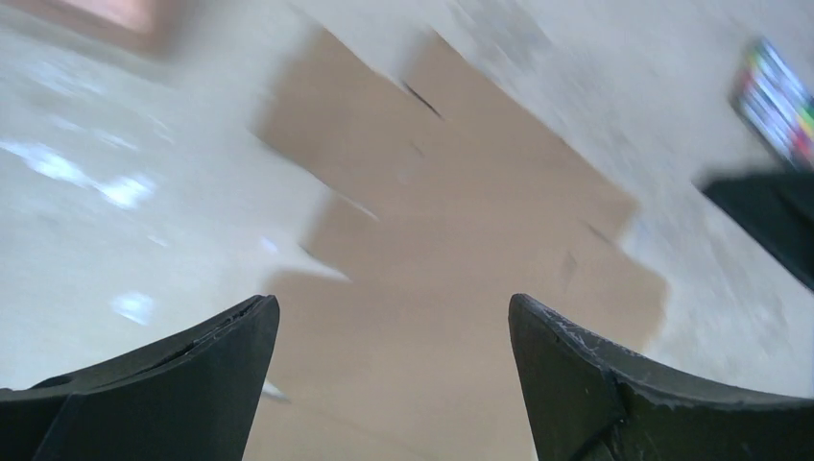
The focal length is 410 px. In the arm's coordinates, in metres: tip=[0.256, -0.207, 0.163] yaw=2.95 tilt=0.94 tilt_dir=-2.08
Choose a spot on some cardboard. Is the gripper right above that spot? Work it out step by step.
Cardboard: at (473, 216)
Where the gripper would land: (315, 279)
Error right in the image ≈ 0.125 m
Error up in the image ≈ 0.049 m
Image right, in the arm's axes = (cos(yaw), sin(yaw)) = (cos(2.95), sin(2.95)) = (-0.982, 0.190)
Image up, in the arm's axes = (-sin(yaw), cos(yaw)) = (-0.190, -0.982)
Move = error right × image right + error up × image up = 0.125 × (-0.982, 0.190) + 0.049 × (-0.190, -0.982) = (-0.132, -0.024) m
New position = tip + move = (0.256, -0.207) + (-0.132, -0.024) = (0.124, -0.231) m
Length of the move = √((-0.132)² + (-0.024)²) = 0.134 m
Lined up (within 0.02 m)? 0.134 ≥ 0.02, so no
